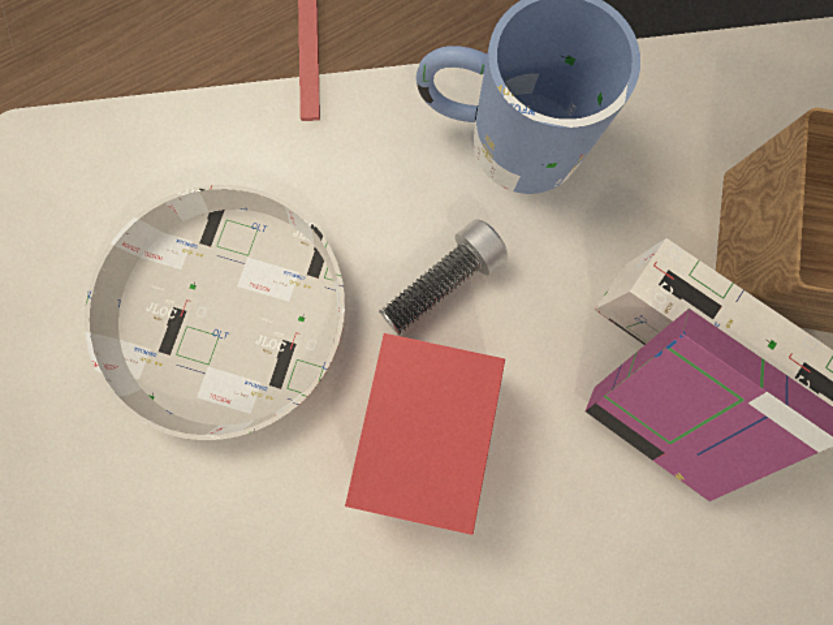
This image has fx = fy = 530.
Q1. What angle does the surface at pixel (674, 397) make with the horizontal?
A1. about 55 degrees

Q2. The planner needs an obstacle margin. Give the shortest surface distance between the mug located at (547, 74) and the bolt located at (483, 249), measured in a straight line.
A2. about 3 centimeters

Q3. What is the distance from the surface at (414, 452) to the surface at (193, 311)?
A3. about 16 centimeters

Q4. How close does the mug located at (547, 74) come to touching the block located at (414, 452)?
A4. about 11 centimeters

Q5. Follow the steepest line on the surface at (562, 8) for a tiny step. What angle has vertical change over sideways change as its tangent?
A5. about 90 degrees

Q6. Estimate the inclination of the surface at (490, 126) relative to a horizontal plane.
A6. about 89 degrees

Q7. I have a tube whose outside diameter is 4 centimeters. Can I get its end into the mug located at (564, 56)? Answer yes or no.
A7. yes

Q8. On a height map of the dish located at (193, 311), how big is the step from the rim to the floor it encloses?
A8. about 2 centimeters

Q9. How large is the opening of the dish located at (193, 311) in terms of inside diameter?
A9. about 14 centimeters

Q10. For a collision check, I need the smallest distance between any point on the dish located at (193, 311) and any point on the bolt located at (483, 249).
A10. about 2 centimeters

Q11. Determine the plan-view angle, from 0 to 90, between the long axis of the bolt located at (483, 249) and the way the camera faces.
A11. about 49 degrees

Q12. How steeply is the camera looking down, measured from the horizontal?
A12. about 80 degrees

